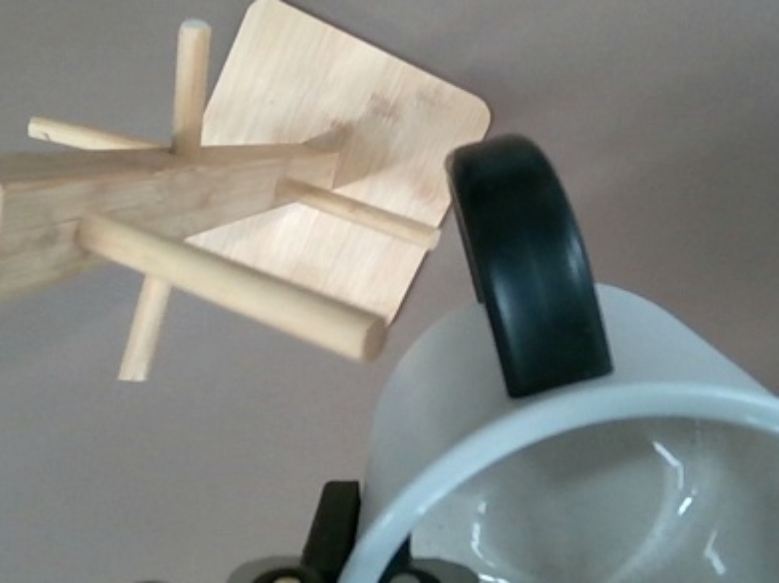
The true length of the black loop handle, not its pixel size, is 39 millimetres.
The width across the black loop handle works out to 16 millimetres.
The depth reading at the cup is 113 millimetres.
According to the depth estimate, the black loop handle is 111 millimetres from the camera.
